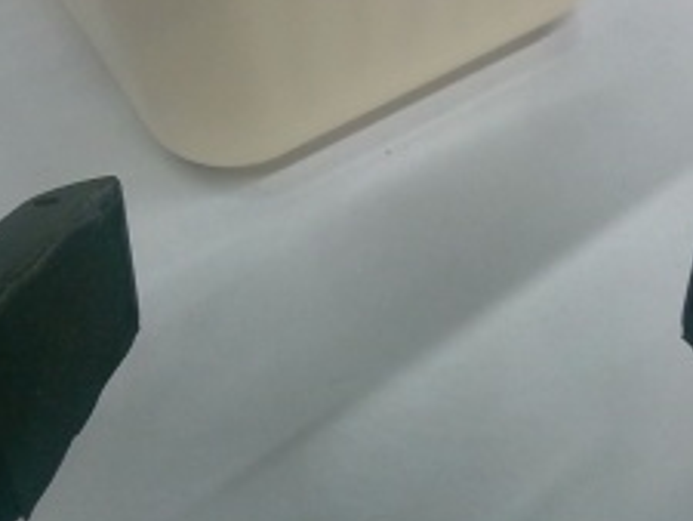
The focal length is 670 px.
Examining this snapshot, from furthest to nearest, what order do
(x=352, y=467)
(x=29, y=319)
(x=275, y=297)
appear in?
1. (x=275, y=297)
2. (x=352, y=467)
3. (x=29, y=319)

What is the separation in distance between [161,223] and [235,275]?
0.076ft

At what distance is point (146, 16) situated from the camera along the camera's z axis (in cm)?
11.9

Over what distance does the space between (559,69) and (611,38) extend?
0.022m

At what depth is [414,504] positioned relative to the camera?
0.389 ft

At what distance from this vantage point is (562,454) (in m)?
0.123

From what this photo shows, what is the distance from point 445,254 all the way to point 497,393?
34 mm

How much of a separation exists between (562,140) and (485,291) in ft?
0.169

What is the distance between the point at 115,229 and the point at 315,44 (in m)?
0.066

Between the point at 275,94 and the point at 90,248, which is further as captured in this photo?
the point at 275,94

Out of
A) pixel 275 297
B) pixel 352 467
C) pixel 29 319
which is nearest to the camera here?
pixel 29 319

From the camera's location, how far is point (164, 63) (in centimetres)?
12.9

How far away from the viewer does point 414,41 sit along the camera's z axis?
15.5 centimetres

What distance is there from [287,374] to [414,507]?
0.035 m

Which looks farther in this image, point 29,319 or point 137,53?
point 137,53

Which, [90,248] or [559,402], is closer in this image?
[90,248]

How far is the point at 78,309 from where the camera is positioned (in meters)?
0.081

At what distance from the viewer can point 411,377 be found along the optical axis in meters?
0.132

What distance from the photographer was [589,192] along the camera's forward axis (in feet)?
0.518

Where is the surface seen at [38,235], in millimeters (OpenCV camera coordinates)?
(-36, -3, 79)

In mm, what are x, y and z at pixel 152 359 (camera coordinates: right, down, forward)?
(-38, 20, 135)

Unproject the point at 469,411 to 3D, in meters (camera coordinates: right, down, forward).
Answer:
(0.024, 0.029, 0.128)

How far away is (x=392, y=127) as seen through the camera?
0.558 feet
